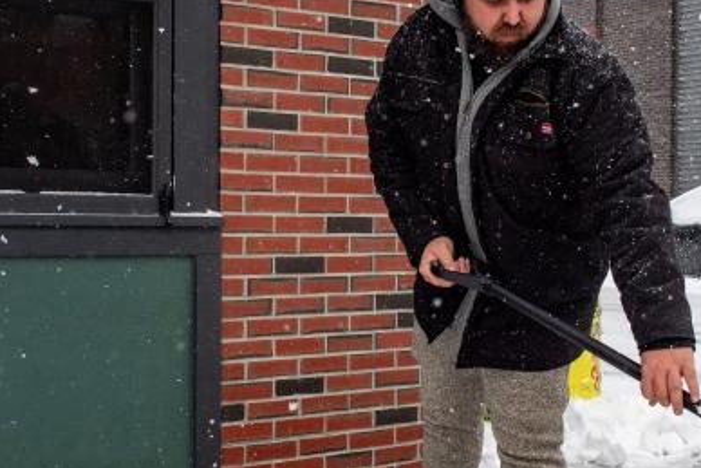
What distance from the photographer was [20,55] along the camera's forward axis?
4.10 meters

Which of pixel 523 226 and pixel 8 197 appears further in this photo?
pixel 8 197

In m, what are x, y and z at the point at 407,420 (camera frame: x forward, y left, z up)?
(4.87, -0.23, -0.74)

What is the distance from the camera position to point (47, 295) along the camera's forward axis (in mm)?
4030

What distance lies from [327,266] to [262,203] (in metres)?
0.37

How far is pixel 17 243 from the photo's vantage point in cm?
396

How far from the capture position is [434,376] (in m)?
3.44

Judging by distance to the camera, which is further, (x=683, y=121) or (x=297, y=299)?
(x=683, y=121)

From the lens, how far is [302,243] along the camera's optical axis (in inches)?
180

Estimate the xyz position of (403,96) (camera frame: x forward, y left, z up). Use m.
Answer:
(3.28, -0.14, 0.36)

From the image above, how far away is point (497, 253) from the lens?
10.5 feet

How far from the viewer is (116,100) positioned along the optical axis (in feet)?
14.1

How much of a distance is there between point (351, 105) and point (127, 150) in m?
0.88

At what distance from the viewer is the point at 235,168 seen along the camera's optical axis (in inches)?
173

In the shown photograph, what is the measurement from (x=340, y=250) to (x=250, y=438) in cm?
78

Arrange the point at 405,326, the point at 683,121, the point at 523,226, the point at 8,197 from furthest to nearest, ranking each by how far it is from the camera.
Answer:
the point at 683,121, the point at 405,326, the point at 8,197, the point at 523,226

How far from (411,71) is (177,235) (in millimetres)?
1328

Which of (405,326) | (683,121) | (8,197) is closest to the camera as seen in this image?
(8,197)

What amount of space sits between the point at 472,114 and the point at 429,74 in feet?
0.67

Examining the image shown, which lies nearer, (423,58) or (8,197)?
(423,58)

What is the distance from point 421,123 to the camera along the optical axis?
3267 millimetres

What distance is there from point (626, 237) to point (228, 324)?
5.95ft

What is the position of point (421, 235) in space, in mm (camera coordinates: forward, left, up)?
(3267, -190, -5)
